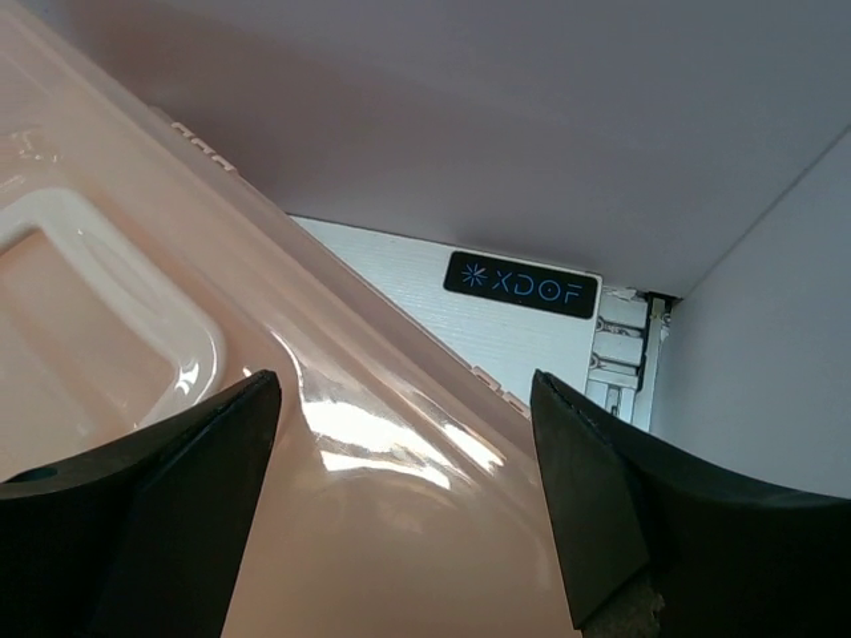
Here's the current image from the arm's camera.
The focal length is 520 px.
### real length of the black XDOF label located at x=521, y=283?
Approx. 0.109 m.

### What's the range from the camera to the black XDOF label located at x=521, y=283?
Approx. 0.384 m.

